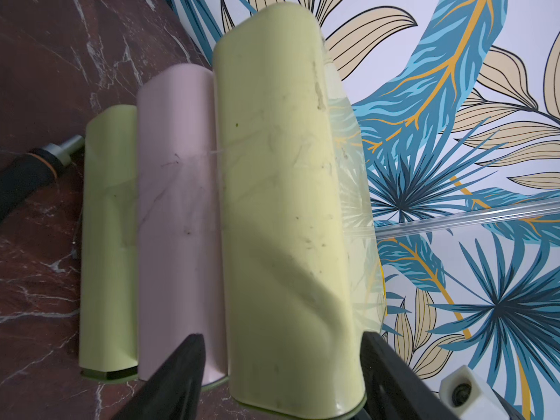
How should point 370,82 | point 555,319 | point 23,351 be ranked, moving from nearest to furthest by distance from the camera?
point 23,351, point 370,82, point 555,319

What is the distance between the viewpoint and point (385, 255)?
0.852 m

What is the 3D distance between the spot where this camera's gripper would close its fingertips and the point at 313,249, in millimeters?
39

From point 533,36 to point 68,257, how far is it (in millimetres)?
691

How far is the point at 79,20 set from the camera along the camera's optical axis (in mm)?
245

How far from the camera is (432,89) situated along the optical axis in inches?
17.99

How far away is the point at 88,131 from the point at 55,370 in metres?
0.181

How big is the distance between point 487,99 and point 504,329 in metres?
0.557

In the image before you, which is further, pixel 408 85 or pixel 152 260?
pixel 408 85

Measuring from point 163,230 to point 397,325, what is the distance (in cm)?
80.3

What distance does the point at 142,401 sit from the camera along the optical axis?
0.205 ft

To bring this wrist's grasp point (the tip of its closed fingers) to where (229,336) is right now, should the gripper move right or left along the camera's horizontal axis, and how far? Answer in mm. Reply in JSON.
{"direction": "left", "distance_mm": 29}

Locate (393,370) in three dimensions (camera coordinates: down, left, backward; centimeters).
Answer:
(4.6, -3.4, -7.1)

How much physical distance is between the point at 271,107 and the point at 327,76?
47 mm

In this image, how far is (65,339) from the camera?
0.192 m

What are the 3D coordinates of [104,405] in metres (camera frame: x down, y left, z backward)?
(0.160, 0.154, -0.207)

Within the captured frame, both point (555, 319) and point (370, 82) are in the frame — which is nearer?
point (370, 82)

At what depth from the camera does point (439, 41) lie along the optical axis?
15.37 inches

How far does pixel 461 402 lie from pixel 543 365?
66.5 cm

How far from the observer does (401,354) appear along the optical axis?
0.699 metres

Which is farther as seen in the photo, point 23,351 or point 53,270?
point 53,270

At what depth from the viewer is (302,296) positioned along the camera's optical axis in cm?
10.8

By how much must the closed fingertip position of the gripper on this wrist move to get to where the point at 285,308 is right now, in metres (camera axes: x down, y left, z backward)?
(-0.007, -0.001, -0.014)

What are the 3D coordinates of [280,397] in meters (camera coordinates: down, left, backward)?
(0.080, 0.000, -0.108)

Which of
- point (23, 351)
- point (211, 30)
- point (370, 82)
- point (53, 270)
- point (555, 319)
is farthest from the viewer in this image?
point (555, 319)

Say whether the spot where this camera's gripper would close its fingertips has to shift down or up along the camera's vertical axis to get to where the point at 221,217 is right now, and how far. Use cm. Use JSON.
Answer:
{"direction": "up", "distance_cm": 4.6}

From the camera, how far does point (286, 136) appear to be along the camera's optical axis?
0.116m
